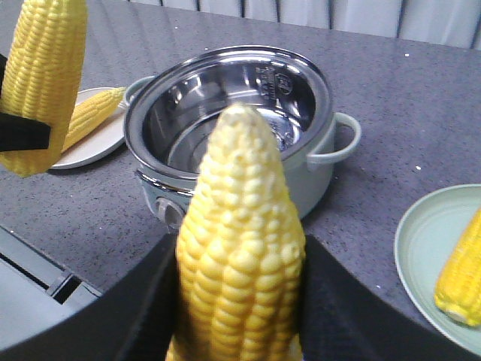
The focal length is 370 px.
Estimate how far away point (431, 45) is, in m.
0.637
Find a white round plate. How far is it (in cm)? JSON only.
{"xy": [106, 138], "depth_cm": 61.4}
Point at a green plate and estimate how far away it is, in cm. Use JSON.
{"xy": [431, 226], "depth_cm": 40.3}
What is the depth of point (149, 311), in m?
0.076
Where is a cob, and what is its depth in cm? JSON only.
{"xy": [241, 241], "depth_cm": 9.0}
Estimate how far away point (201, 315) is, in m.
0.095
